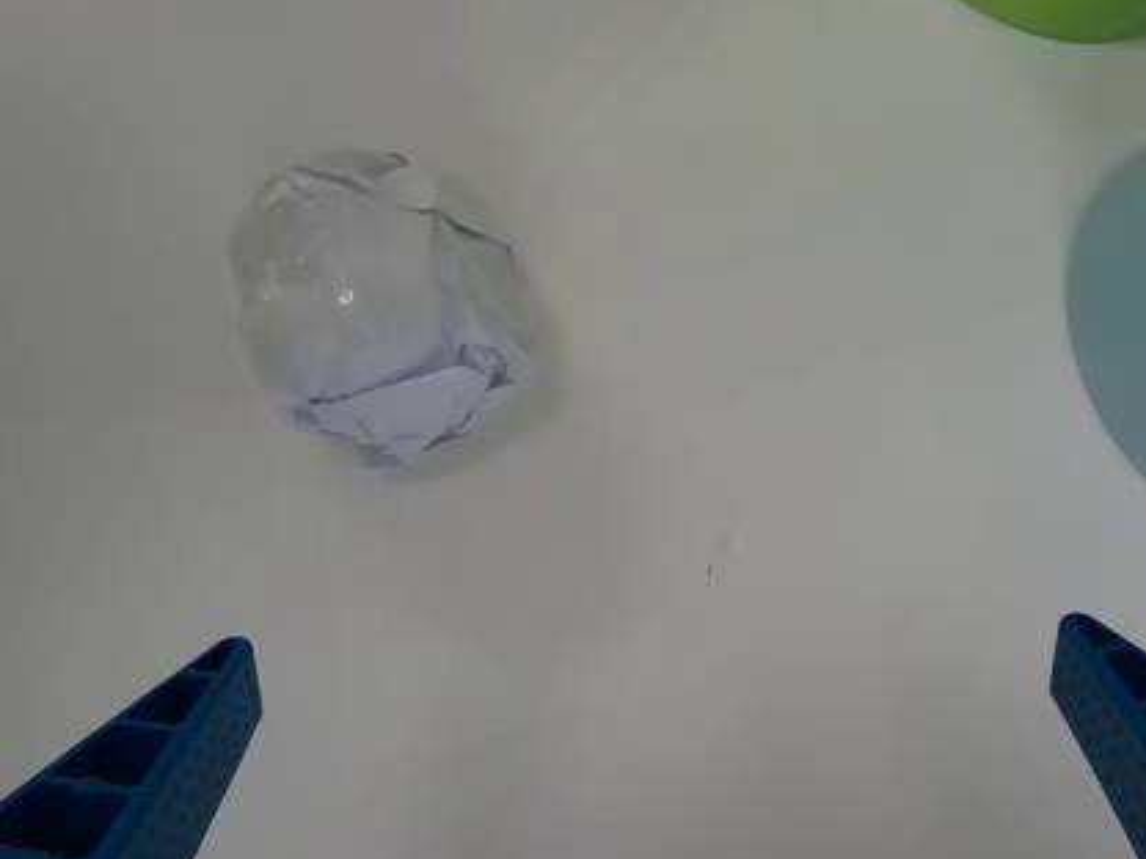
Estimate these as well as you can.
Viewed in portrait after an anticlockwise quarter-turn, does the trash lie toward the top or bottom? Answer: bottom
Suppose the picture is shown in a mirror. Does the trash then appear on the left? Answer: no
